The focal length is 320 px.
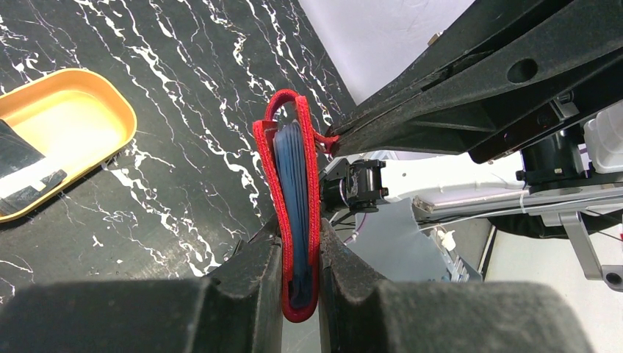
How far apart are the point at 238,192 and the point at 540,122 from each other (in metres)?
0.431

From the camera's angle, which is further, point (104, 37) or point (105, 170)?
point (104, 37)

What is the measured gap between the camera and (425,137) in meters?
0.160

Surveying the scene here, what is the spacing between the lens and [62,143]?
1.189 ft

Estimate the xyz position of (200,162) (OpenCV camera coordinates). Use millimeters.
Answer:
(-158, -25, 478)

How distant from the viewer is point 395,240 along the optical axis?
2.527 feet

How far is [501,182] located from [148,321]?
0.491 m

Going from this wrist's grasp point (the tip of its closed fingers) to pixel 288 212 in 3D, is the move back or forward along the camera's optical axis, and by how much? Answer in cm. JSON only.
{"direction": "back", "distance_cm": 4.1}

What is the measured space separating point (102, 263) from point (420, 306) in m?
0.431

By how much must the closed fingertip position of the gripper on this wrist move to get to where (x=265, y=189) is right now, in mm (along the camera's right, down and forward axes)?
(-67, -1, 398)

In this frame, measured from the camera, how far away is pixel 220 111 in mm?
519

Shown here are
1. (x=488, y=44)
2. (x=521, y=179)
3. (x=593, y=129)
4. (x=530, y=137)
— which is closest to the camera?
(x=488, y=44)

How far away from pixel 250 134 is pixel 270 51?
189 mm

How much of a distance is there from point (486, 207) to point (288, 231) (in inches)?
29.98

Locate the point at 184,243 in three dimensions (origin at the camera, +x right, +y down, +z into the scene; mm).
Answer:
(-168, 88, 439)

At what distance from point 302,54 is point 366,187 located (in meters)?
0.337

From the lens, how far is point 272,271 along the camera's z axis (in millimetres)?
81

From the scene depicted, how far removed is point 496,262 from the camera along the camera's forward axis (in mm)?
2845

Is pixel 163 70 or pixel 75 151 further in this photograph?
pixel 163 70

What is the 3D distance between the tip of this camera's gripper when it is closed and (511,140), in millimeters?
108

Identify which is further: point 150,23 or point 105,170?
point 150,23

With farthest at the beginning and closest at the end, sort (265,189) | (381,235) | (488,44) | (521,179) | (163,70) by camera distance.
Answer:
(381,235) → (265,189) → (163,70) → (521,179) → (488,44)

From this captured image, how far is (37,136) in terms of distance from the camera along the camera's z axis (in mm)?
348

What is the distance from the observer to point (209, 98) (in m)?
0.509

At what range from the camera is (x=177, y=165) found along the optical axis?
45.3cm

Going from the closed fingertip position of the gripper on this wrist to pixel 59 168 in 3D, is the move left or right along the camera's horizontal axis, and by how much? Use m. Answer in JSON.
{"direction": "left", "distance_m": 0.264}

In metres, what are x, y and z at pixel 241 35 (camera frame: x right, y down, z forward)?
(-0.118, -0.264, 0.580)
